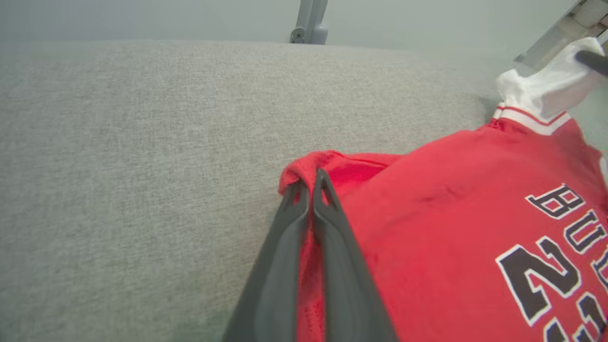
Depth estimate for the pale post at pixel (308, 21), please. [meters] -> 0.542 m
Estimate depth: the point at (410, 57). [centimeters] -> 30.7 cm
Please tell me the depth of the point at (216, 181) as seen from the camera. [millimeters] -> 138 mm
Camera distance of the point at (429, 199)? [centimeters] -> 15.9 cm
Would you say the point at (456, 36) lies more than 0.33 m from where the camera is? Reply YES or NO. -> YES
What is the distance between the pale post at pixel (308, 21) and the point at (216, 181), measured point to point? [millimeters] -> 537 mm
